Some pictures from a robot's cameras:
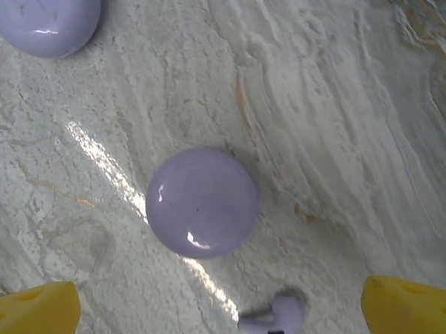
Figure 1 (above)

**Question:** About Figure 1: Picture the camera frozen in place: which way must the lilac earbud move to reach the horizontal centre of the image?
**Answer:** Left.

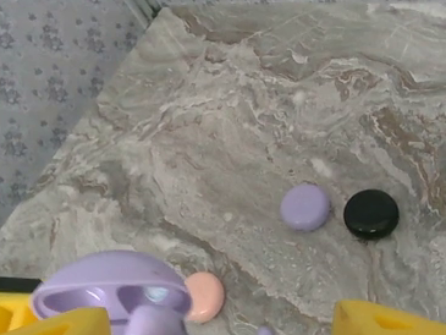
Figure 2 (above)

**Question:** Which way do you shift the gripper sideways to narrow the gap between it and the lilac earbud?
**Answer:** Left.

